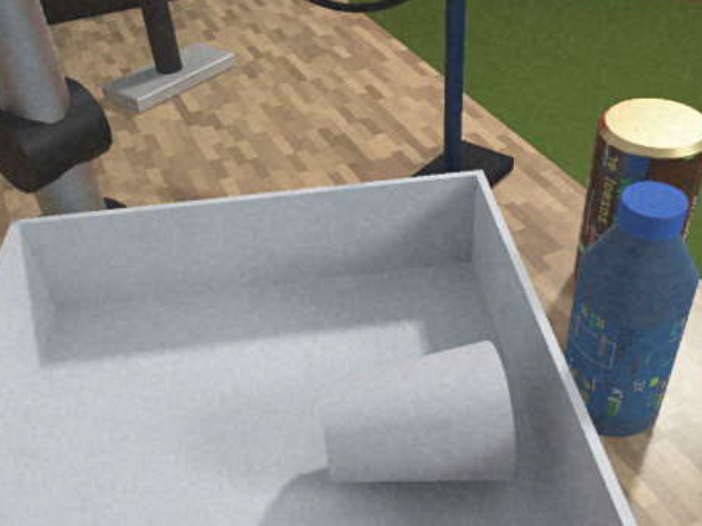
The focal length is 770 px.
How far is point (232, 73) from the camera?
2.669 ft

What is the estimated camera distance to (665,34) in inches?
91.85

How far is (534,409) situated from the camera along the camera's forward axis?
16.27 inches

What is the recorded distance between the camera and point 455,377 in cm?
36.7

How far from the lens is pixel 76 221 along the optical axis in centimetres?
49.0

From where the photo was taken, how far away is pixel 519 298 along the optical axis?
42.1 cm

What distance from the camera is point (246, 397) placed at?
0.457m

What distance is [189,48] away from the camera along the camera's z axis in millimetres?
832

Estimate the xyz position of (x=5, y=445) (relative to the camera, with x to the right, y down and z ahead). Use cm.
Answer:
(-18.9, 10.0, 42.6)

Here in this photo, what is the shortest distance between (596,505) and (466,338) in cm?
17.1

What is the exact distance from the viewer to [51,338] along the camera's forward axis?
0.510 meters

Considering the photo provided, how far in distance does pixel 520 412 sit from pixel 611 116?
18.3cm

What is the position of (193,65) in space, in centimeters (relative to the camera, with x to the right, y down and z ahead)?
(-15.9, -20.0, 79.8)

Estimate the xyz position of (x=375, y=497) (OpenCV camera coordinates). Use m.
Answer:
(0.013, 0.123, 0.396)
